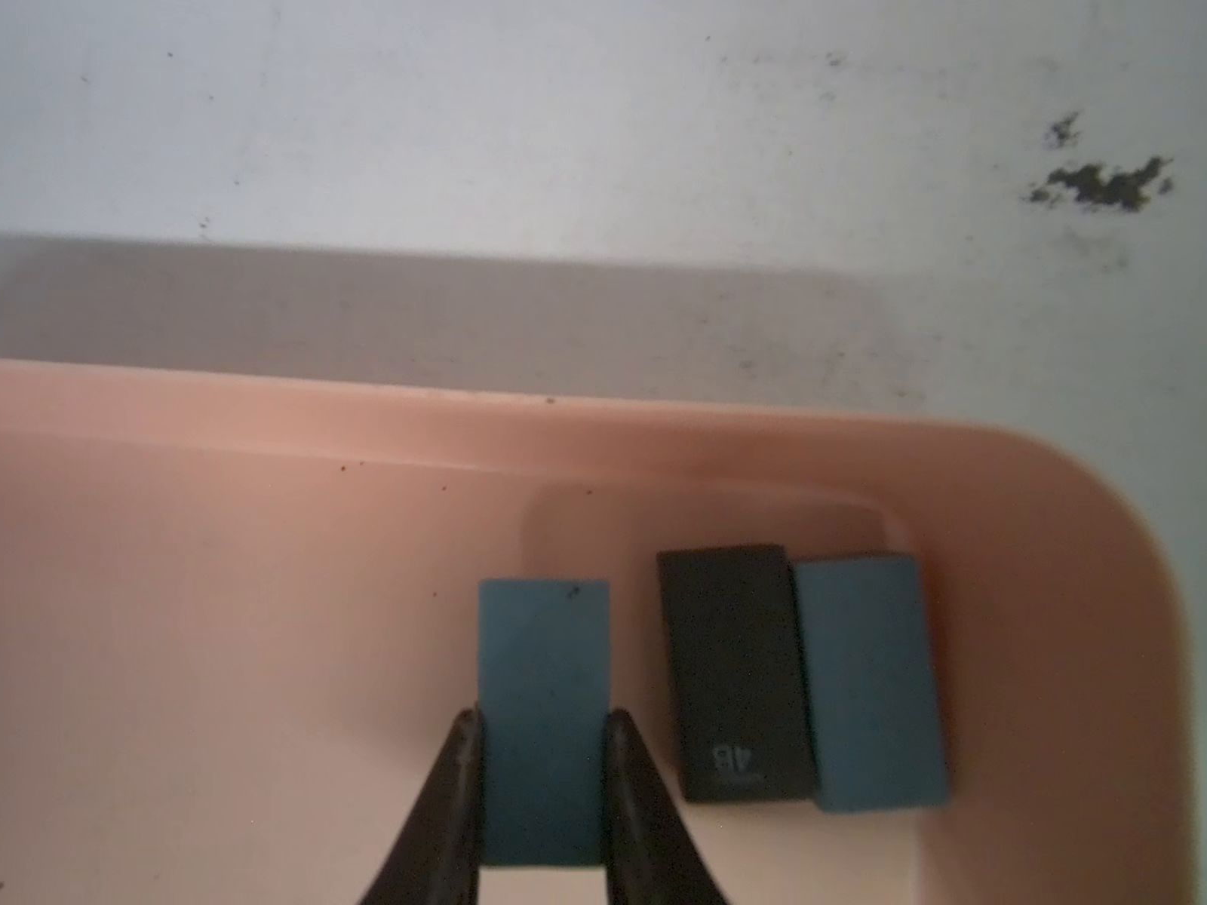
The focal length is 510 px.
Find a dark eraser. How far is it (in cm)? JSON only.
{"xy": [745, 752], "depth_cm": 9.8}
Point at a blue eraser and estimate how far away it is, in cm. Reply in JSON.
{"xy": [544, 676], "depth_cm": 9.1}
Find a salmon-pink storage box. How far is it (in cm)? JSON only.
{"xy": [152, 576], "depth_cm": 12.3}
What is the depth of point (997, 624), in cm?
9.5
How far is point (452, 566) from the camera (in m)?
0.116
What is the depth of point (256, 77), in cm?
13.5
